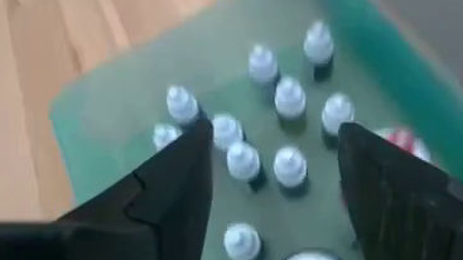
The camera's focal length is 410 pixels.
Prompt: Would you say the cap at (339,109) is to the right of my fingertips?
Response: Yes.

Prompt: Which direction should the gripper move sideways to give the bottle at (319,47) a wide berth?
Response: Left.

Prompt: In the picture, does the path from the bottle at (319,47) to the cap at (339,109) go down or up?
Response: Down.

